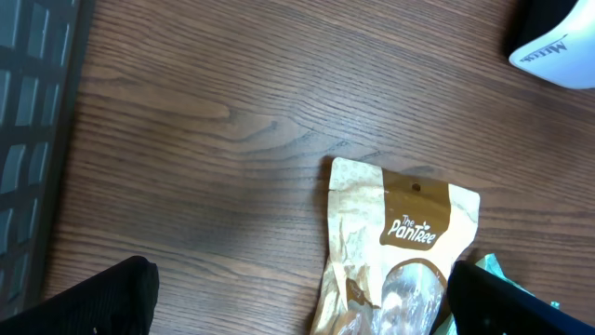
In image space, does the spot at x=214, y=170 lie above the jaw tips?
yes
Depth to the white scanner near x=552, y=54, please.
0.240 meters
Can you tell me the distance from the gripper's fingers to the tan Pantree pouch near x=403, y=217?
0.162 meters
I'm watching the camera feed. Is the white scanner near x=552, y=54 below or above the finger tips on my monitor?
above
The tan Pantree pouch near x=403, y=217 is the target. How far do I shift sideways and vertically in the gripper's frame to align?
0.082 meters right and 0.065 meters down
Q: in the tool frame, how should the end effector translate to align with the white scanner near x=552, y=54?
0.204 meters right and 0.049 meters up
